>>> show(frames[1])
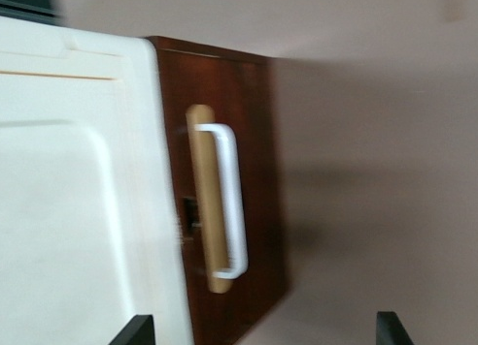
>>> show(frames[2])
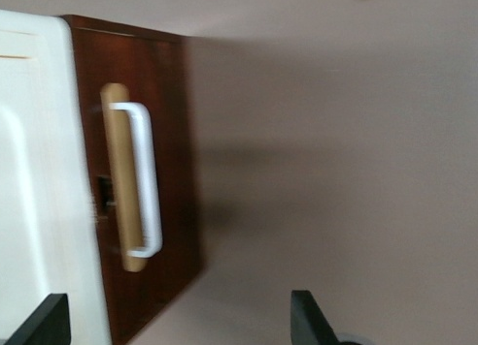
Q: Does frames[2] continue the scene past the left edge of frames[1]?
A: No.
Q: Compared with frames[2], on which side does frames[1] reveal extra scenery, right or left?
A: Left.
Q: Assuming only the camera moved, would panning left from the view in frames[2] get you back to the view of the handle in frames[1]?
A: Yes.
